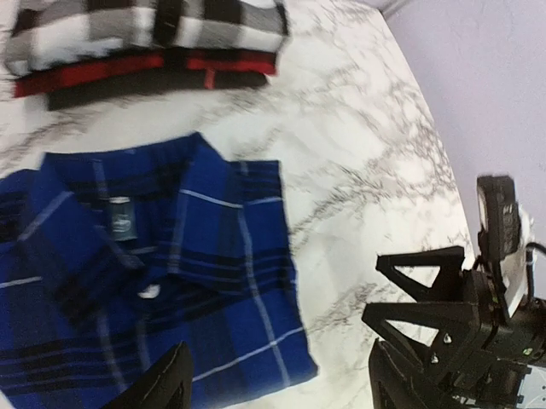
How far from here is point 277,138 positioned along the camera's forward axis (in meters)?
0.32

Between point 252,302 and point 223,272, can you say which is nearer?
point 223,272

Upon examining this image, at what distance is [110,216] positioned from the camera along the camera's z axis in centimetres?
17.7

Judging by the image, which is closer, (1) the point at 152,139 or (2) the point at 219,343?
(2) the point at 219,343

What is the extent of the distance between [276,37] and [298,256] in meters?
0.22

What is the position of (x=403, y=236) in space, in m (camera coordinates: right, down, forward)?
(0.177, 0.037, 0.383)

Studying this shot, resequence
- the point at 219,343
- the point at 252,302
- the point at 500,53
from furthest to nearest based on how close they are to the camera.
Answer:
the point at 500,53, the point at 252,302, the point at 219,343

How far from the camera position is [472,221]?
0.51 metres

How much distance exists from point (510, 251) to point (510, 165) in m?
0.42

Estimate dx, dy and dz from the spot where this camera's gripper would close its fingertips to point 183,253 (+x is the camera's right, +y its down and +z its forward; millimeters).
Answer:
(-66, -23, 97)

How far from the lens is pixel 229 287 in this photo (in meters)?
0.21

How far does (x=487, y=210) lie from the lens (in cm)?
14.7

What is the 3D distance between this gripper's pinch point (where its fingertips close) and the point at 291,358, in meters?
0.16

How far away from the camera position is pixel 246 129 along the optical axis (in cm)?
29.8

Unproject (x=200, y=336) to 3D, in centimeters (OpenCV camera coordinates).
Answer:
(-5.7, 9.2, 19.1)

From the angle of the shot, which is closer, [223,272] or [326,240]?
[223,272]

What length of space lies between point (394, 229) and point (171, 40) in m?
0.35

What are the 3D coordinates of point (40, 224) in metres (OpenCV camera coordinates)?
(-0.155, 0.009, 0.144)

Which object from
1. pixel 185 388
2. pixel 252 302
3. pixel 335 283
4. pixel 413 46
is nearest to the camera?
pixel 185 388

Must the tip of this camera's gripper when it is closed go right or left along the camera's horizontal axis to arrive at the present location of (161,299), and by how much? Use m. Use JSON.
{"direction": "left", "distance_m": 0.080}

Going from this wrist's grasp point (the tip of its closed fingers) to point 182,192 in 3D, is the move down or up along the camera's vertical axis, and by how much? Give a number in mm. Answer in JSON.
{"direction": "up", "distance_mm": 66}

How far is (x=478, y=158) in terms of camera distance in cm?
48.3

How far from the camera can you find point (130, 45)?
0.570ft

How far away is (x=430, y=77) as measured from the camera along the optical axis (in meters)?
0.52

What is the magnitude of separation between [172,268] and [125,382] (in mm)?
89

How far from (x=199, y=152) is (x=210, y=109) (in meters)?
0.09

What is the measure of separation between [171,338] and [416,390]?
16.9 centimetres
